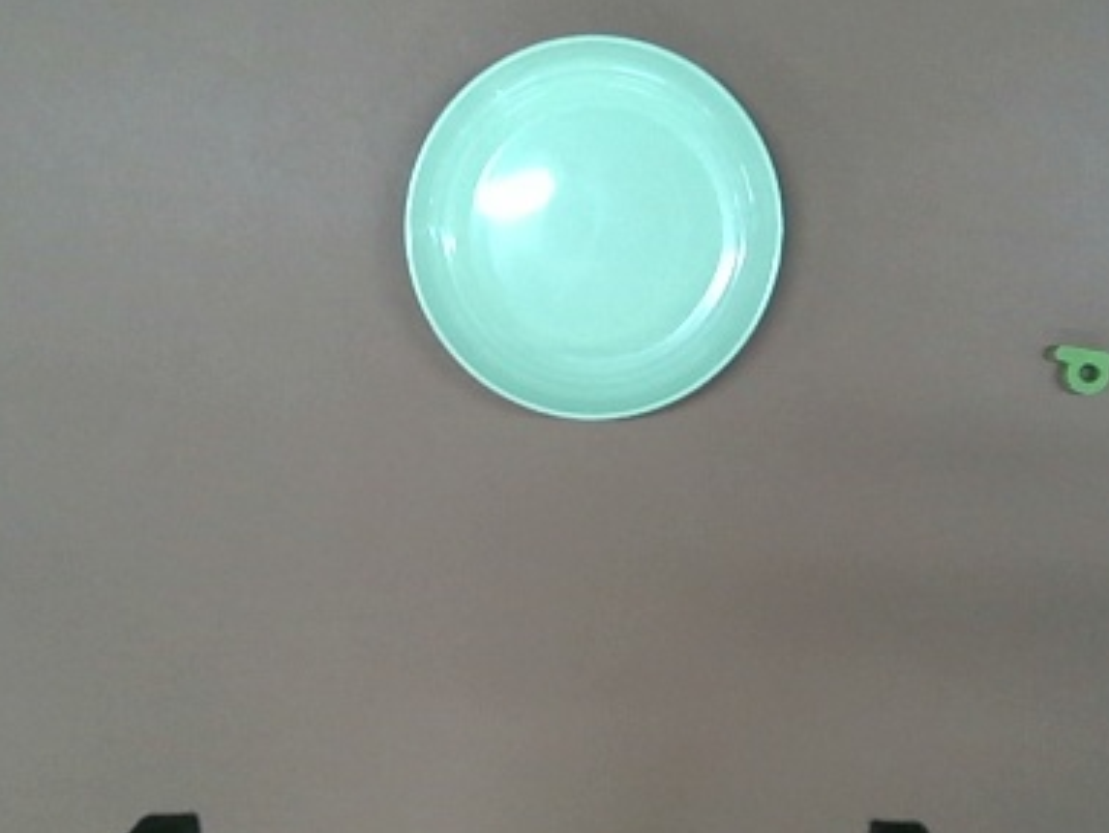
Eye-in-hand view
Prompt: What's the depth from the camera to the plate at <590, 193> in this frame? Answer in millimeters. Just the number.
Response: 609

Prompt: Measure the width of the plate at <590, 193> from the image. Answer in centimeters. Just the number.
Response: 19.8

